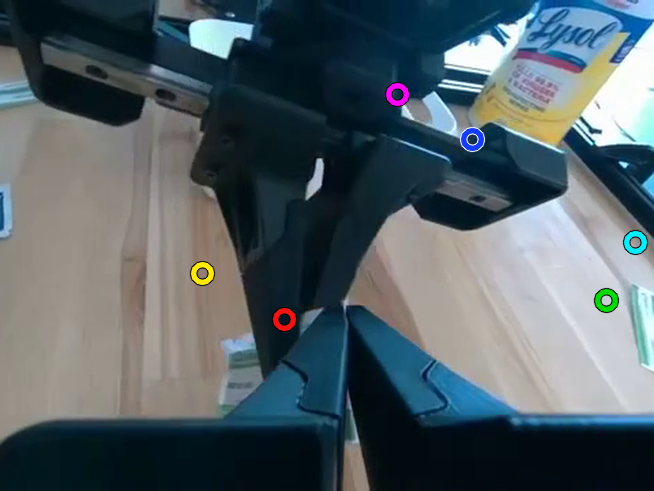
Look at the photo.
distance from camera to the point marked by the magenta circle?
The depth is 142 mm.
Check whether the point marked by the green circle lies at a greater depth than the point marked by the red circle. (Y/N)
Y
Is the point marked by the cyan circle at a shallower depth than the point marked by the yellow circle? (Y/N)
N
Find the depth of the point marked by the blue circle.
Around 157 mm.
